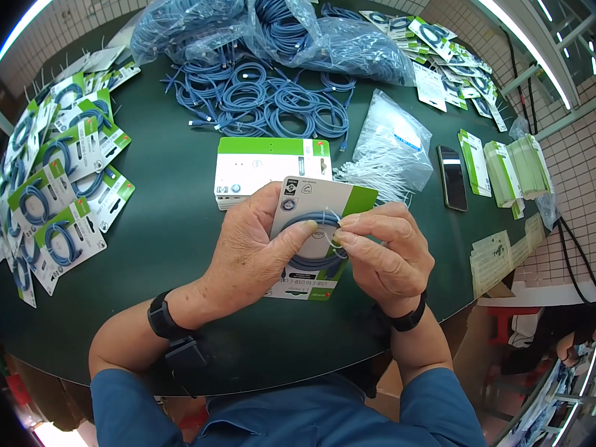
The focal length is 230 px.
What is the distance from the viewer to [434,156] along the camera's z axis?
0.459 m

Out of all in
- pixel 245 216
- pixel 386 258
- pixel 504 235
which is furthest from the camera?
pixel 504 235

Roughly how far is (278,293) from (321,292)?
59 millimetres

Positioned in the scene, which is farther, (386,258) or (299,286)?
(299,286)

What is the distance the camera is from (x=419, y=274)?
0.588 feet

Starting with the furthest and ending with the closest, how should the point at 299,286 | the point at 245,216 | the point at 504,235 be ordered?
the point at 504,235 > the point at 299,286 > the point at 245,216

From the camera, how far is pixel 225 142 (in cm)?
33.3

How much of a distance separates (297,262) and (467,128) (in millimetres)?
665

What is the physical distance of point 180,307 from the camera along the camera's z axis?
7.57 inches

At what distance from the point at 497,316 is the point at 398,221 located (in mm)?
1907

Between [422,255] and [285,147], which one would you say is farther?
[285,147]

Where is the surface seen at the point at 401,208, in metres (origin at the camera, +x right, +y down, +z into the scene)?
(0.091, -0.013, 0.188)

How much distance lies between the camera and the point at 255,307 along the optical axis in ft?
1.009

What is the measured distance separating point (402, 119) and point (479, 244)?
1.161 feet

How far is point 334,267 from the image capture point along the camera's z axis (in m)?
0.279

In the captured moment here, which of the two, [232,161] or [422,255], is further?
[232,161]

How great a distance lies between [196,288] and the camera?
0.199 meters

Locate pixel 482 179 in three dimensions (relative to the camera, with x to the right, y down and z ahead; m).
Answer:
(0.511, -0.120, 0.473)

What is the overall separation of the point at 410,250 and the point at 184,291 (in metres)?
0.215

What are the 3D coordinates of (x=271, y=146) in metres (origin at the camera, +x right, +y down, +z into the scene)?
(-0.042, -0.123, 0.349)

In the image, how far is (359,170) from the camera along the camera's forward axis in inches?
15.03

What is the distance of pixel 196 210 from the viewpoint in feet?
1.051

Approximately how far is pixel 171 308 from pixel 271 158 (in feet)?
0.832
